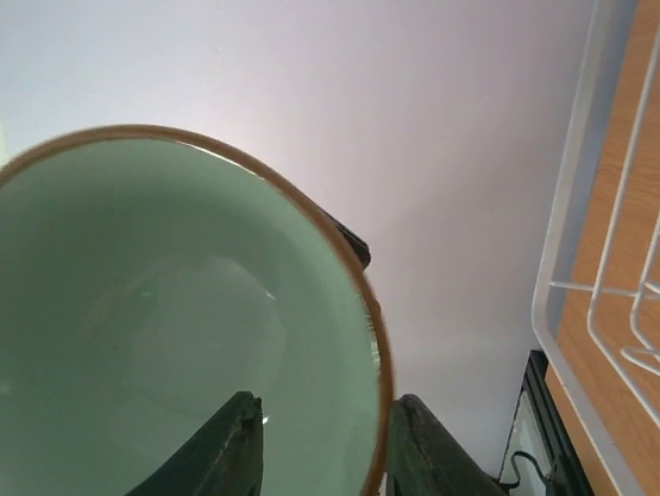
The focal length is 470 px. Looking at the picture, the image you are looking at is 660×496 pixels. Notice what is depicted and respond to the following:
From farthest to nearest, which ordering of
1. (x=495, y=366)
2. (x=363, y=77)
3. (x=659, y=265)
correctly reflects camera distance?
(x=495, y=366)
(x=363, y=77)
(x=659, y=265)

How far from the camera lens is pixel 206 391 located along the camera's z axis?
0.474 ft

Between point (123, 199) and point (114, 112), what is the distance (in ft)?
2.335

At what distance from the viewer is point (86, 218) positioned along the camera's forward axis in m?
0.124

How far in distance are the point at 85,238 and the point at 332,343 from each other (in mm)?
75

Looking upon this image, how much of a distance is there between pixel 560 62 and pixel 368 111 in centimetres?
25.5

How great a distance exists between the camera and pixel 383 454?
94mm

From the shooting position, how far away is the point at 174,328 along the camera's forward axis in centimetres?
14.4

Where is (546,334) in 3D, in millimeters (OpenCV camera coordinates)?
(155, 62, 335)

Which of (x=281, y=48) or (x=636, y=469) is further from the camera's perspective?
(x=281, y=48)

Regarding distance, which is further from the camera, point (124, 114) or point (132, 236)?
point (124, 114)

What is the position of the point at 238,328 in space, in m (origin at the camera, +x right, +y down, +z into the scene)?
(-0.028, 0.024, 0.140)

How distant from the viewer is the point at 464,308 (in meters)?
0.742

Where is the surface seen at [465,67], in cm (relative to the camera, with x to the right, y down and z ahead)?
(18.0, -24.1, 62.2)

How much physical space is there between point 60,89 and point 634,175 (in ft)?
2.666

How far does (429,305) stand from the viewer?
752mm

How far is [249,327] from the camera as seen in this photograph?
0.139 metres

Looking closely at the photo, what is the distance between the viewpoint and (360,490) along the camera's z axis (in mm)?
97

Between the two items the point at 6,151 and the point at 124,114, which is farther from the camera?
the point at 6,151

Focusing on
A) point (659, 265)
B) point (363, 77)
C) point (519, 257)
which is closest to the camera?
point (659, 265)

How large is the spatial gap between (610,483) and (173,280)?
0.485 m

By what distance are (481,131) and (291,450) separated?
60.5 cm

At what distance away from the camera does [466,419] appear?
2.674ft
